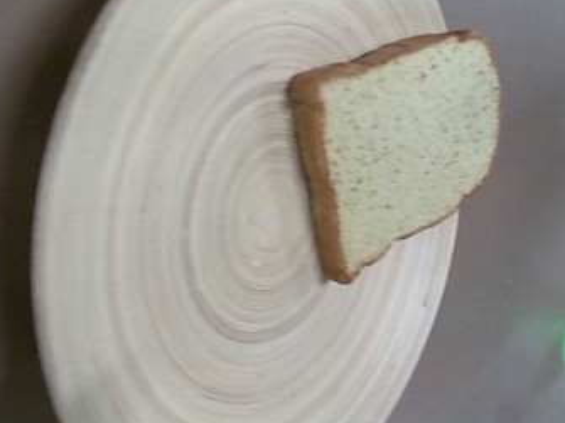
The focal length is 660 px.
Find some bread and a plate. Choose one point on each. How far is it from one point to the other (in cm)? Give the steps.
Bread: at (397, 123), depth ≈ 34.7 cm
Plate: at (225, 380), depth ≈ 30.7 cm
Gap in the image plane ≈ 15.4 cm
Depth gap = 34.7 - 30.7 = 4.0 cm
Total distance = √(gap in the image plane² + depth gap²) = √(15.4² + 4.0²) = 15.9 cm
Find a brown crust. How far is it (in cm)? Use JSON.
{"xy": [307, 85], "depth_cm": 31.2}
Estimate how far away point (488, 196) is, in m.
0.574
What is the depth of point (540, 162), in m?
0.678
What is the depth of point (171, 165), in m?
0.263
